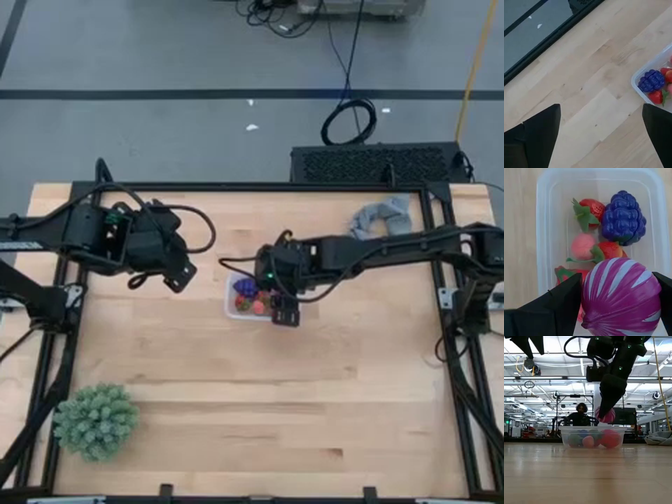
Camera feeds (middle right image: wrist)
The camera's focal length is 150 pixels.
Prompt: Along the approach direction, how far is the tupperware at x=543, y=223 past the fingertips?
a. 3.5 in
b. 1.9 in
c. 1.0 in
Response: a.

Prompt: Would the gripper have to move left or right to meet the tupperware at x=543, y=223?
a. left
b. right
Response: a.

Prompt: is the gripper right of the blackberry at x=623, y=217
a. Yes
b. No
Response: b.

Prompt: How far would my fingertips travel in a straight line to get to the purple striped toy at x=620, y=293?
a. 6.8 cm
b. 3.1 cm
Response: b.

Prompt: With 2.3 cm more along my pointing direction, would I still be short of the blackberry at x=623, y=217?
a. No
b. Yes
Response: b.

